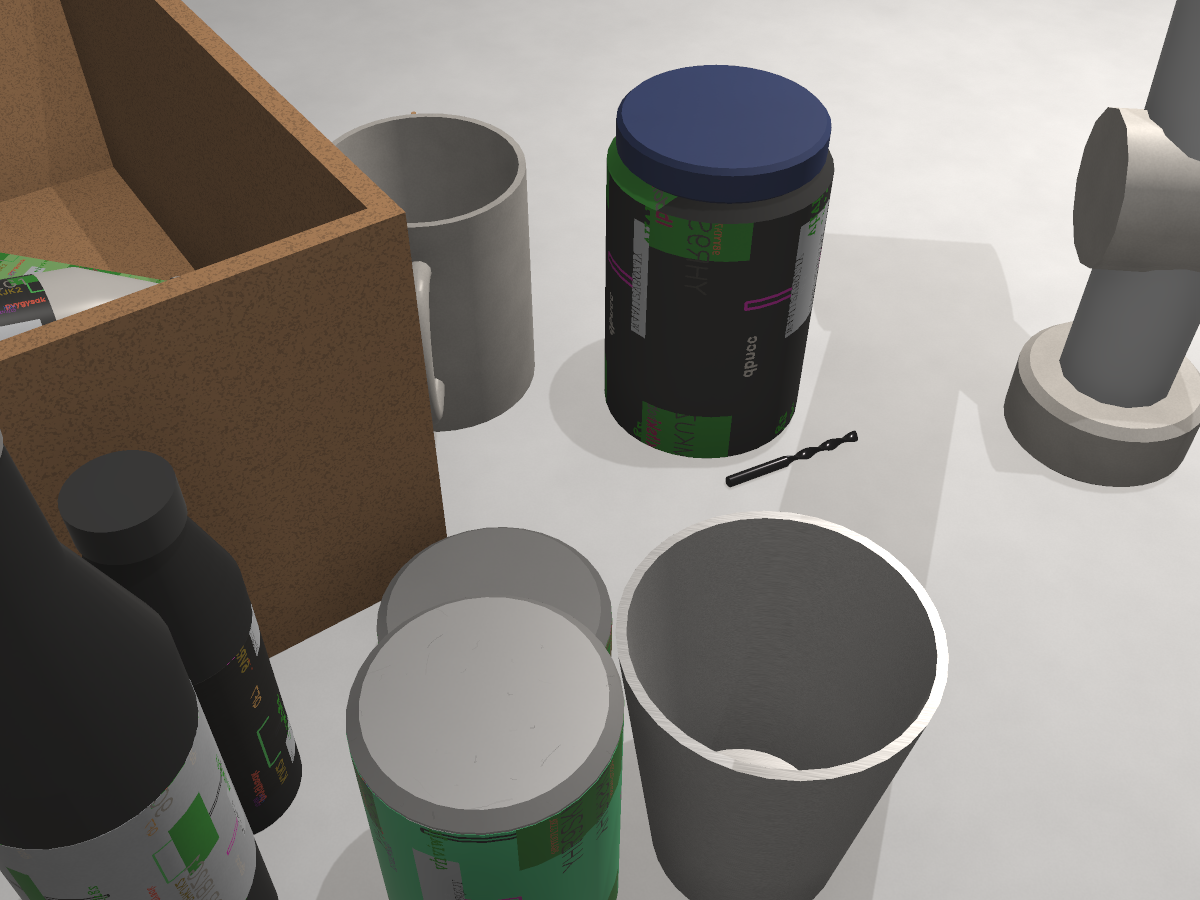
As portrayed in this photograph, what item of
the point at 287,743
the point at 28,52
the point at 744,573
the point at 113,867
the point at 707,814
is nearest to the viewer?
the point at 113,867

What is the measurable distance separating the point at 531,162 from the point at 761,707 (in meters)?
0.41

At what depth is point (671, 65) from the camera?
2.619ft

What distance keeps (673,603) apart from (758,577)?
29mm

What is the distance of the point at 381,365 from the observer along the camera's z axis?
1.325 ft

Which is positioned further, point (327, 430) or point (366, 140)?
point (366, 140)

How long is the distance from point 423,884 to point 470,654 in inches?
2.45

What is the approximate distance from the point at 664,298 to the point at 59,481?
0.23m

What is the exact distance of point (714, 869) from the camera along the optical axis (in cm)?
35.9

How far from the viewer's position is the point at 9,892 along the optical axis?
15.45 inches

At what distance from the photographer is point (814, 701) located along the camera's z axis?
39.9 centimetres

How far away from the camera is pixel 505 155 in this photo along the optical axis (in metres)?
0.52

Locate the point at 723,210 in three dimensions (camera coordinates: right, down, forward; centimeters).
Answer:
(4.5, -8.8, 44.2)

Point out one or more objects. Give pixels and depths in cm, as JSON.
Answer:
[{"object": "jar", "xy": [712, 256], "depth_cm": 45.2}]

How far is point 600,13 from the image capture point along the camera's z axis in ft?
2.80

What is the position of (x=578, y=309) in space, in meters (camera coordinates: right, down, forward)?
(-0.011, -0.072, 0.612)

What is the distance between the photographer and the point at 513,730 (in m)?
0.31

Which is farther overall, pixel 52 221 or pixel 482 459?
pixel 52 221
